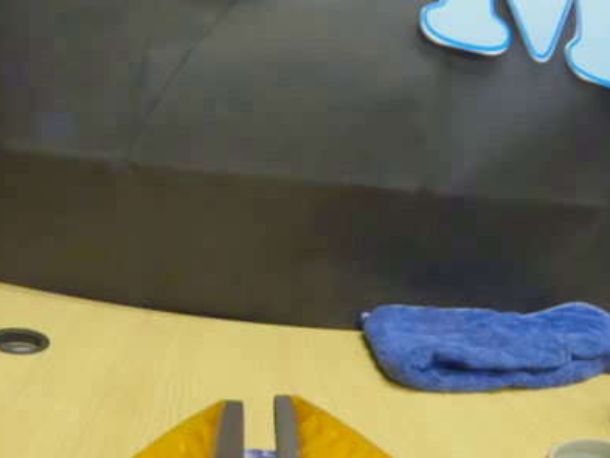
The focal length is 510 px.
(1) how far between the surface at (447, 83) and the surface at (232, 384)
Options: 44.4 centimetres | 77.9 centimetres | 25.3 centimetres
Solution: 44.4 centimetres
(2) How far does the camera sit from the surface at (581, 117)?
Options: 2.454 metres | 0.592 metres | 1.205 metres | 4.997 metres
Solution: 0.592 metres
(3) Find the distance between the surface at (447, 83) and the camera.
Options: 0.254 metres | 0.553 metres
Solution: 0.553 metres
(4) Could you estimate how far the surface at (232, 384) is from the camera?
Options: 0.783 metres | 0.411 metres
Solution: 0.411 metres
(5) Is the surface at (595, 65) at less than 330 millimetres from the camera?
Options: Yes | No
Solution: No
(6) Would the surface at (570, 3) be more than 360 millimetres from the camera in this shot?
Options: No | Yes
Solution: Yes
